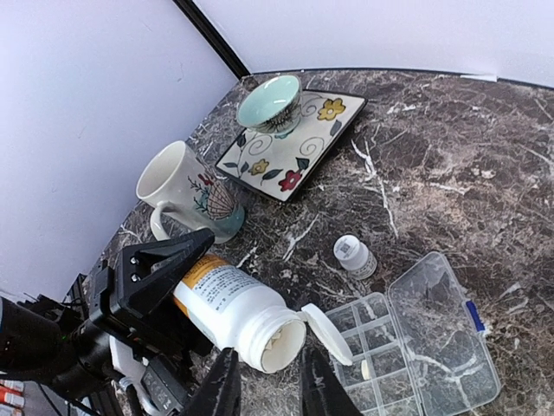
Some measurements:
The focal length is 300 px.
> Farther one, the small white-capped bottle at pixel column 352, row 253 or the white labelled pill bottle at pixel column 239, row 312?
the small white-capped bottle
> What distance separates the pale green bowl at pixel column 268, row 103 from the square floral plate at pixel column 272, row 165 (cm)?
11.8 centimetres
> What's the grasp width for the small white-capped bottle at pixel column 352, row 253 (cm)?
2.8 centimetres
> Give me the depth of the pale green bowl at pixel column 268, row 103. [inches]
19.1 inches
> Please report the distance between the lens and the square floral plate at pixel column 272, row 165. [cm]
45.1 centimetres
